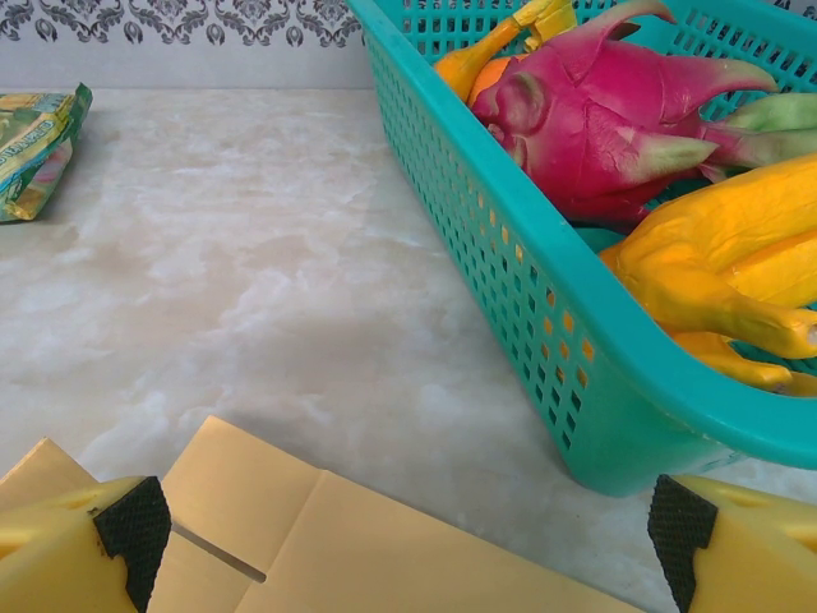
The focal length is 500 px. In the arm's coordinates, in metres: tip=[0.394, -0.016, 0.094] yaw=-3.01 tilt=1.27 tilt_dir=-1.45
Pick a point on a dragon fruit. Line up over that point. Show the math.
Dragon fruit: pixel (600, 115)
Where the gripper would land: below the image
Gap right in the image ≈ 0.089 m
Gap up in the image ≈ 0.187 m
Image right, in the arm's axes = (cos(yaw), sin(yaw)) = (cos(-3.01), sin(-3.01)) = (-0.991, -0.131)
Image up, in the arm's axes = (-sin(yaw), cos(yaw)) = (0.131, -0.991)
Move = gap right · image right + gap up · image up = 0.089 · (-0.991, -0.131) + 0.187 · (0.131, -0.991) = (-0.064, -0.197) m
New position = tip + move = (0.394, -0.016) + (-0.064, -0.197) = (0.330, -0.213) m
Length of the move = √((-0.064)² + (-0.197)²) = 0.207 m
Lined up before moving (within 0.02 m)? 0.207 ≥ 0.02, so no
